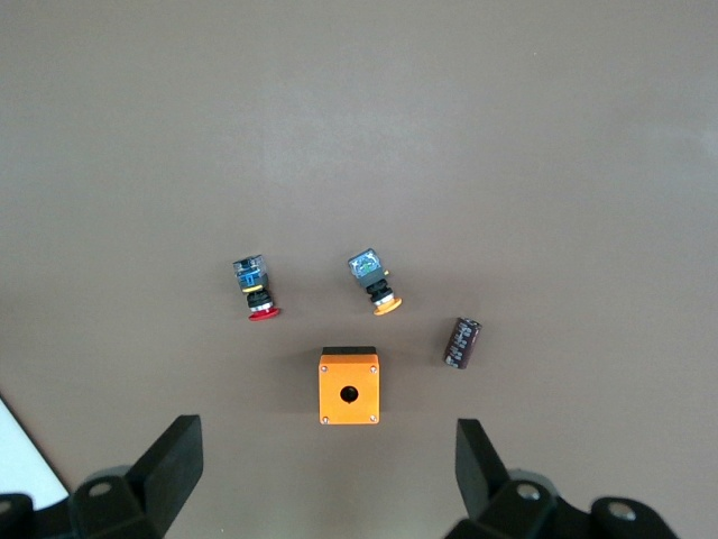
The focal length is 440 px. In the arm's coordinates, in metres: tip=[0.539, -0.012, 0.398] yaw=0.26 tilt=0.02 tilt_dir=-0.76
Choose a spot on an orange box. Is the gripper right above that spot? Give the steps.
Orange box: at (348, 367)
Where the gripper would land: (347, 276)
Error right in the image ~ 0.001 m
Error up in the image ~ -0.103 m
Image right, in the arm's axes = (cos(yaw), sin(yaw)) = (cos(0.26), sin(0.26)) = (0.966, 0.257)
Image up, in the arm's axes = (-sin(yaw), cos(yaw)) = (-0.257, 0.966)
Move = error right * image right + error up * image up = 0.001 * (0.966, 0.257) + (-0.103) * (-0.257, 0.966) = (0.027, -0.099) m
New position = tip + move = (0.539, -0.012) + (0.027, -0.099) = (0.566, -0.111) m
Distance to move = sqrt(0.027**2 + (-0.099)**2) = 0.103 m
Lined up (within 0.02 m)? 0.103 >= 0.02, so no
